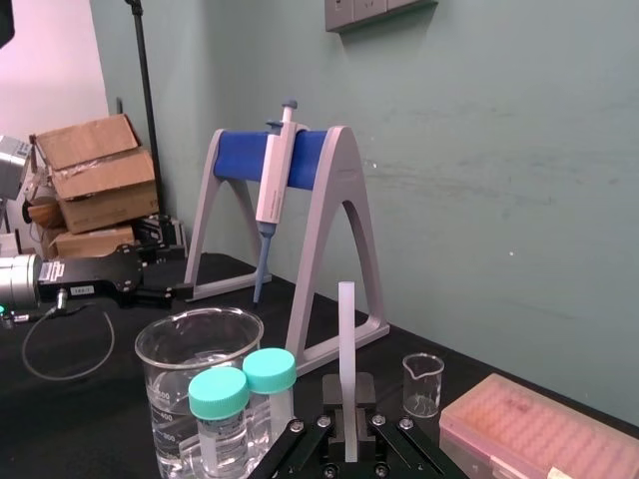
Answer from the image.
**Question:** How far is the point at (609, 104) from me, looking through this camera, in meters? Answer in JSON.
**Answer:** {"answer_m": 0.537}

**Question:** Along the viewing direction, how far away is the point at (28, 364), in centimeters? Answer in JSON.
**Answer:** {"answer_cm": 42.9}

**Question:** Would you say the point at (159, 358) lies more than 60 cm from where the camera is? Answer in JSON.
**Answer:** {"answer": false}

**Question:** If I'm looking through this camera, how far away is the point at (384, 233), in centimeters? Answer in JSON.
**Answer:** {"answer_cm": 88.6}

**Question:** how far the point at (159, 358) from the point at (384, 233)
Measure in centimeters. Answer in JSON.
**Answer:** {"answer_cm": 64.8}

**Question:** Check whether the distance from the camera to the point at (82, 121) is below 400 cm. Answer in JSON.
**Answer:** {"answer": true}

